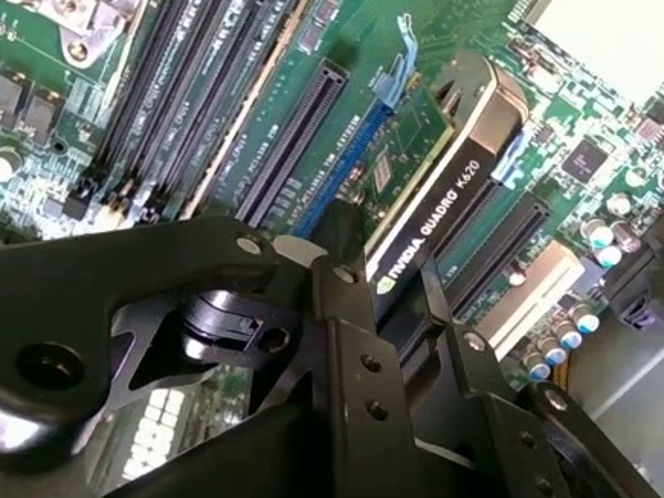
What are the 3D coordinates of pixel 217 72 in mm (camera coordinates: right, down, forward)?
(-34, -53, 185)

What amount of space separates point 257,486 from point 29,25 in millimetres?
163

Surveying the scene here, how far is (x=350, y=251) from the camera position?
0.420ft

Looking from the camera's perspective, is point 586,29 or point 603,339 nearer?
point 586,29

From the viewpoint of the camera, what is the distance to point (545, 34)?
6.95 inches

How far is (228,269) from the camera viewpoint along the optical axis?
0.329 feet

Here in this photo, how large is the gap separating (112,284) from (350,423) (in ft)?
0.122

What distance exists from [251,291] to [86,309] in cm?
3.5

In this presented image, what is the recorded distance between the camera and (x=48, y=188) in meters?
0.203

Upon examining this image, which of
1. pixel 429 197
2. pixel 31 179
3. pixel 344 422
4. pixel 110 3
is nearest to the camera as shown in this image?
pixel 344 422

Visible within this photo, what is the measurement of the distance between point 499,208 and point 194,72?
108mm

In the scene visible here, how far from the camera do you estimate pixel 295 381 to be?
9.7cm

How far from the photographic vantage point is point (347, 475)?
2.68 inches

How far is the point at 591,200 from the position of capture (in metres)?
0.206

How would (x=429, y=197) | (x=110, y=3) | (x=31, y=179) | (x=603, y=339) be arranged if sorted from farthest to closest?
1. (x=603, y=339)
2. (x=31, y=179)
3. (x=110, y=3)
4. (x=429, y=197)

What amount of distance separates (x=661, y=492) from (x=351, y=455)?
156mm

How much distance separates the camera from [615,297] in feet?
0.685

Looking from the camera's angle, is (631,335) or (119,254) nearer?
(119,254)

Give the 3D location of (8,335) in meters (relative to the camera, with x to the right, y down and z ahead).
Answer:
(-0.036, 0.010, 0.067)

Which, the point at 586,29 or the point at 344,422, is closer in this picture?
the point at 344,422

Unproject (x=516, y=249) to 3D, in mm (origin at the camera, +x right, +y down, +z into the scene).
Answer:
(63, 0, 205)

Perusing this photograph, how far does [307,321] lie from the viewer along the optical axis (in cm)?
10.3

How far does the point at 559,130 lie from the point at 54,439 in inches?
6.96
